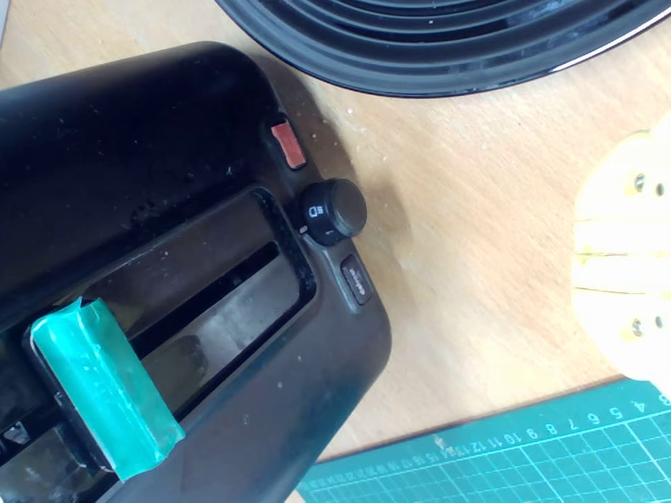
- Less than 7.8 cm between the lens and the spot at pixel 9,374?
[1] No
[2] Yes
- [1]
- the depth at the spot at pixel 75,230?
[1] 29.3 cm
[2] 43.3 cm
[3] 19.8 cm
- [3]
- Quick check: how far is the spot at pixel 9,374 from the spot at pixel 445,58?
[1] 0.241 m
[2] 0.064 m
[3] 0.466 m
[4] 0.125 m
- [1]
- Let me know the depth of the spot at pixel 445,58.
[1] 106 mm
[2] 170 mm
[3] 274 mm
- [3]
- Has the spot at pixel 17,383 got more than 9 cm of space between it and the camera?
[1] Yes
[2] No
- [1]
